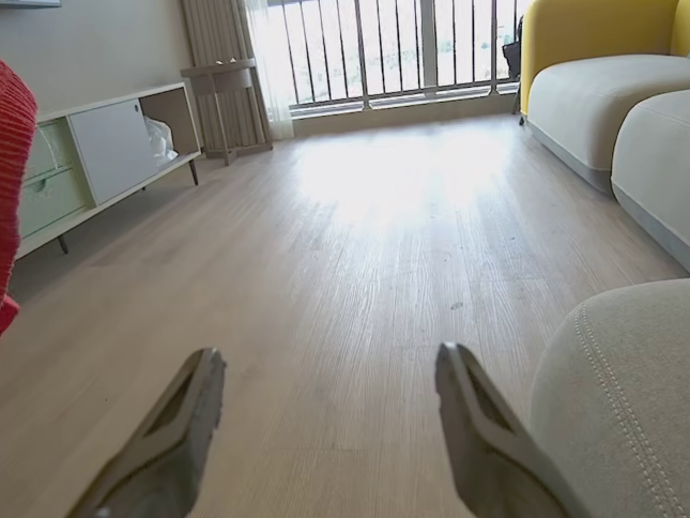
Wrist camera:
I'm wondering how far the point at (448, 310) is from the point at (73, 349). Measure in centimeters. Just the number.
89.4
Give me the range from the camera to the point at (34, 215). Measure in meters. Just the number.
1.518
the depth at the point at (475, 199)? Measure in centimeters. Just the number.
187.7
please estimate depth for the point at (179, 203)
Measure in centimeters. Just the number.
235.0
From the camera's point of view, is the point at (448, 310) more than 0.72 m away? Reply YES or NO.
YES
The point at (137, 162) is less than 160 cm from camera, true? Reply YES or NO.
NO
